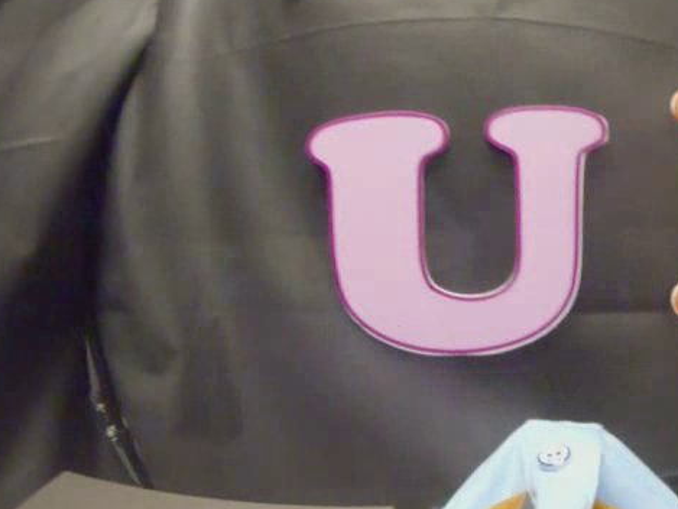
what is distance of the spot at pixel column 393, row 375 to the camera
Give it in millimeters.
554 mm
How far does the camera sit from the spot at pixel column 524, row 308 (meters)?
0.508 m
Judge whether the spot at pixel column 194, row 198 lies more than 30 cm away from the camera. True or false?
true
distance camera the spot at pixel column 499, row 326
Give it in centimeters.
51.6 cm
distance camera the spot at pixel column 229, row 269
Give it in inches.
24.1 in
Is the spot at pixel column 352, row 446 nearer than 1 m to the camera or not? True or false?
true
